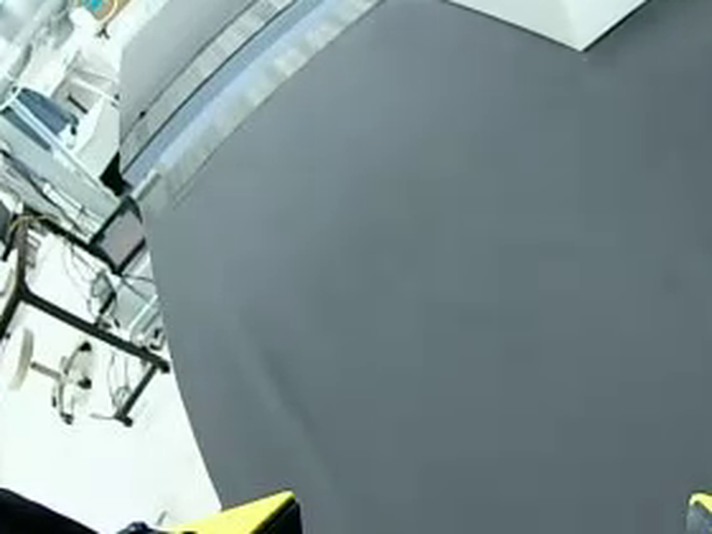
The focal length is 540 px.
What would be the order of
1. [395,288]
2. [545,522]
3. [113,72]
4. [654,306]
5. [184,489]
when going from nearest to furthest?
[545,522], [654,306], [395,288], [184,489], [113,72]

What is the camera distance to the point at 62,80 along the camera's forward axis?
3.624m

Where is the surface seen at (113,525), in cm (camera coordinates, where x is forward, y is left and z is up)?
(197.1, 112.9, -105.4)

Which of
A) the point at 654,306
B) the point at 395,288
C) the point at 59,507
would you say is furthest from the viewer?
the point at 59,507

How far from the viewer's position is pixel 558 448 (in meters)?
0.382

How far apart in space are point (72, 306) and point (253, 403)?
3.000 m

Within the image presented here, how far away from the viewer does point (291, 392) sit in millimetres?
576

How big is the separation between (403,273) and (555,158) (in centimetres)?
20.1

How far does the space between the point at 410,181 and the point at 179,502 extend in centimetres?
166.0

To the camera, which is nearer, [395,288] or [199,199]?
[395,288]

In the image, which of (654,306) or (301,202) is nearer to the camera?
(654,306)

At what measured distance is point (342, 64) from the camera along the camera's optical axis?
87.0 cm

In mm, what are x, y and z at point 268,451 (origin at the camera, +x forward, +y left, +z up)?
(558, 103, -197)

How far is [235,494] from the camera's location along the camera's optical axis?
560mm

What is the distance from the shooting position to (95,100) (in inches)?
153.78

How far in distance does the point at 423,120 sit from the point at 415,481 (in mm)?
442

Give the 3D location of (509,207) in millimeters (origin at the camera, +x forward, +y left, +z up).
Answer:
(523, -154, 62)

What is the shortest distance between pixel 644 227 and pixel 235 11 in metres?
1.403

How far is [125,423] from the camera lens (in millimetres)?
2122

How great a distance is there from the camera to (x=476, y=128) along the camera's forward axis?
0.608 m

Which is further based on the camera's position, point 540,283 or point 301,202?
point 301,202

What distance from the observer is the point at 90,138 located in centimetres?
232.0

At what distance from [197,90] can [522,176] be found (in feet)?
3.248
